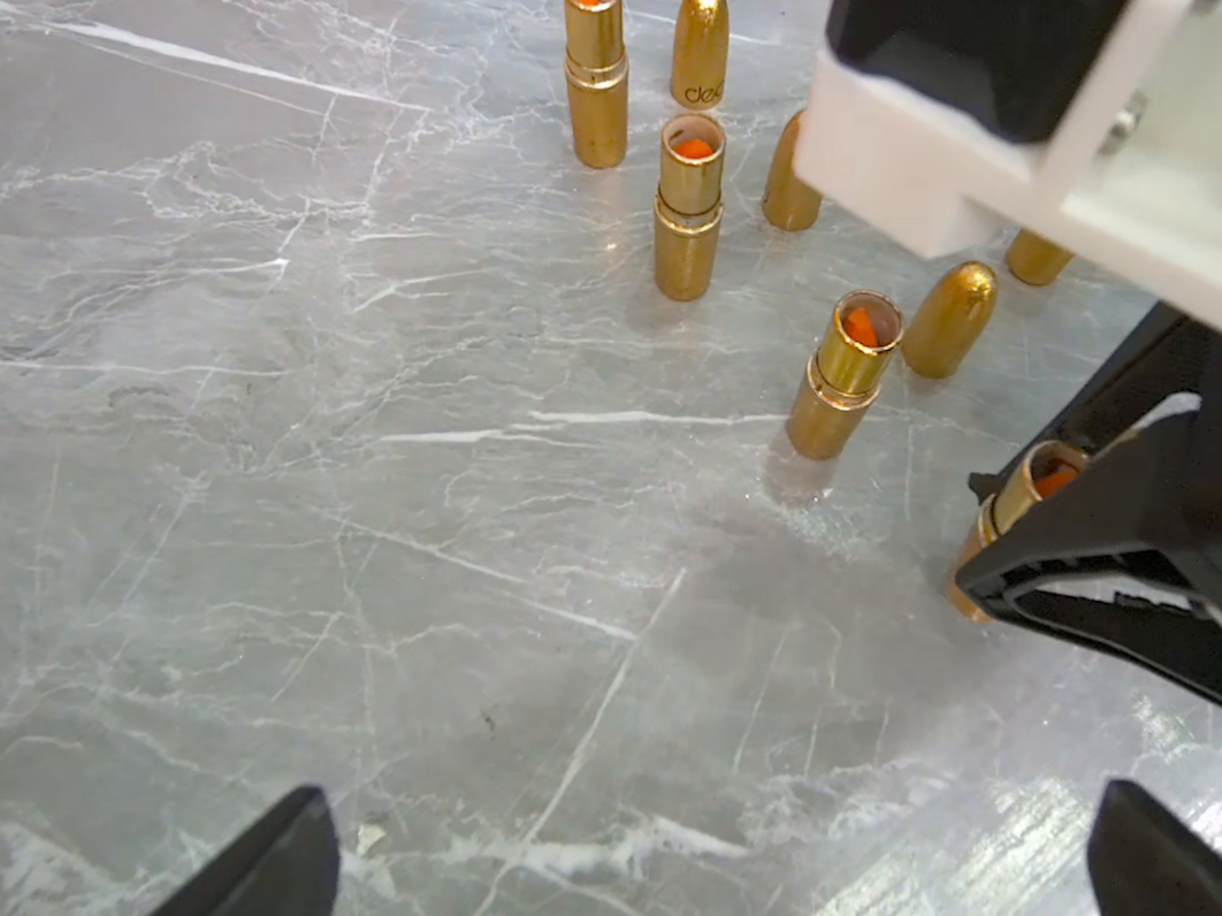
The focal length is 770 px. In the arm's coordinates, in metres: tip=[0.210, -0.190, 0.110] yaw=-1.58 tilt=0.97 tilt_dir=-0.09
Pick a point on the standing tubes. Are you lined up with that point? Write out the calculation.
Standing tubes: pixel (689, 205)
Spot straight below the gripper: (675, 828)
Gap right in the image ≈ -0.001 m
Gap up in the image ≈ 0.136 m
Image right, in the arm's axes = (cos(yaw), sin(yaw)) = (cos(-1.58), sin(-1.58)) = (-0.009, -1.000)
Image up, in the arm's axes = (-sin(yaw), cos(yaw)) = (1.000, -0.009)
Move = gap right * image right + gap up * image up = -0.001 * (-0.009, -1.000) + 0.136 * (1.000, -0.009) = (0.136, 0.000) m
Goal = tip + move = (0.210, -0.190) + (0.136, 0.000) = (0.346, -0.190) m
Length of the move = sqrt(0.136^2 + 0.000^2) = 0.136 m
Lined up (within 0.02 m)? 0.136 >= 0.02, so no
